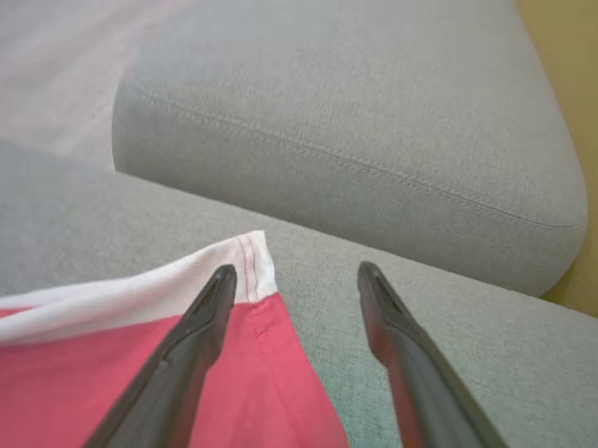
Order the point at (532, 286) and the garment at (80, 348) by distance to the camera: which is closest?
[a] the point at (532, 286) [b] the garment at (80, 348)
=> [b]
How far into the scene is the point at (554, 68), counting from the camera?
[a] 105.9cm [b] 13.2cm [c] 26.4cm [d] 52.9cm
=> [d]
Which is nearest the camera out of the point at (449, 208) and the point at (80, 310)?
[a] the point at (449, 208) [b] the point at (80, 310)
=> [b]
Taking 30cm as the threshold, is the point at (343, 273) beyond it from the camera?
[a] No [b] Yes
=> [a]
So how far away from us is the point at (183, 153) in this picture?
[a] 32.4cm [b] 21.9cm
=> [a]
The point at (242, 310): less than 30cm from camera?
[a] Yes [b] No
=> [a]
What distance separates the point at (343, 273) from the garment at (80, 348)?
[a] 9.0cm [b] 21.4cm [c] 5.8cm [d] 13.9cm
=> [d]
